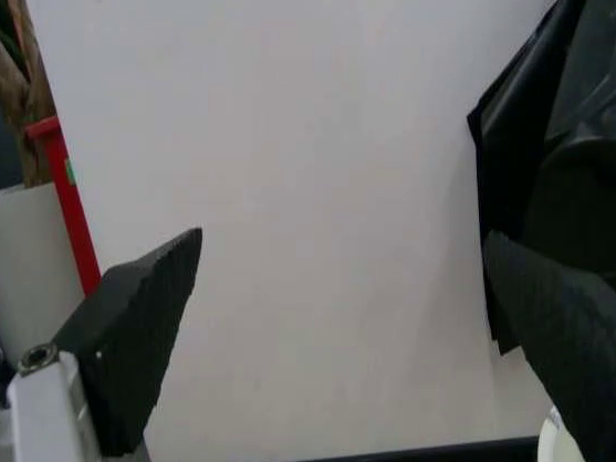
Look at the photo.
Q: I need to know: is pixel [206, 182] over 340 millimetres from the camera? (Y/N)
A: Y
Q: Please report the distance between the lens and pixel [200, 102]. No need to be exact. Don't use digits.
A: five hundred seventeen millimetres
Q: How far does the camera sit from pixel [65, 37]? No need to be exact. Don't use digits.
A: five hundred eighteen millimetres
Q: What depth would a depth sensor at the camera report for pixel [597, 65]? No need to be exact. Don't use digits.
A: three hundred ninety-four millimetres
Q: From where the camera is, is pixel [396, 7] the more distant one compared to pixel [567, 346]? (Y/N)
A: Y
